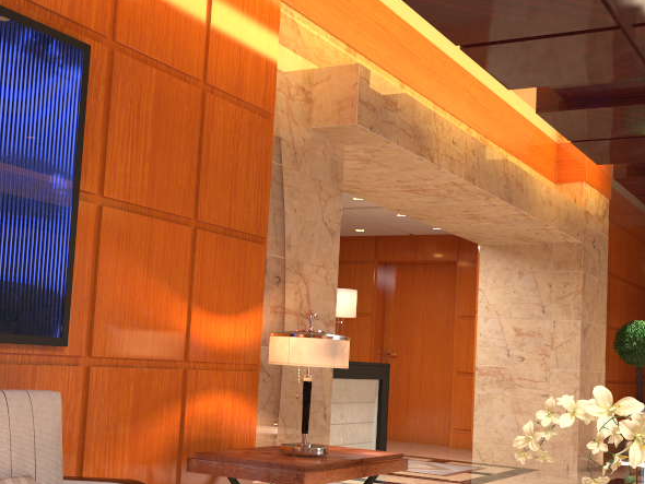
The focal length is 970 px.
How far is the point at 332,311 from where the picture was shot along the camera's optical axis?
7004mm

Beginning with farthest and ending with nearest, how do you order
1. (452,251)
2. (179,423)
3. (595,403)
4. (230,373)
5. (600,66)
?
(452,251)
(600,66)
(230,373)
(179,423)
(595,403)

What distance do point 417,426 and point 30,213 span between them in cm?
1086

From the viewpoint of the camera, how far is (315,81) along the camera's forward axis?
267 inches

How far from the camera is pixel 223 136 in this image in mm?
5729

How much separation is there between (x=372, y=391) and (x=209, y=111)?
625cm

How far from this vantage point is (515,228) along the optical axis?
1101 centimetres

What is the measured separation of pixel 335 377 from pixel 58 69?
6.35 meters

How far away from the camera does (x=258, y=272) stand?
6046 mm

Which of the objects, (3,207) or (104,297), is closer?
(3,207)

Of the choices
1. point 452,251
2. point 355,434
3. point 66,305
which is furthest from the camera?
point 452,251

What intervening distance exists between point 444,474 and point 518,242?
3.23 metres

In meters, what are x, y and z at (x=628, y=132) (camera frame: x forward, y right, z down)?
(8.67, 2.68, -0.96)

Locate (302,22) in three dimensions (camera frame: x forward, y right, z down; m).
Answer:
(6.67, -0.14, -1.50)

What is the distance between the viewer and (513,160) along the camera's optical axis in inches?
422

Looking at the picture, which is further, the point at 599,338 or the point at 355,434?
the point at 599,338

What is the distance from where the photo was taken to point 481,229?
36.8ft

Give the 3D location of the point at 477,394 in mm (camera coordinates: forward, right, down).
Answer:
(12291, 1949, 1934)

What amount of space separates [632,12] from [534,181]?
439 cm

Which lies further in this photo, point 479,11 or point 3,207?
point 479,11

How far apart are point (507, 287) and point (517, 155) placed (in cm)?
215

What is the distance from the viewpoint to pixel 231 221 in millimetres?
5789

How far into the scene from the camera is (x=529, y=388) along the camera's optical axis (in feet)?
39.3
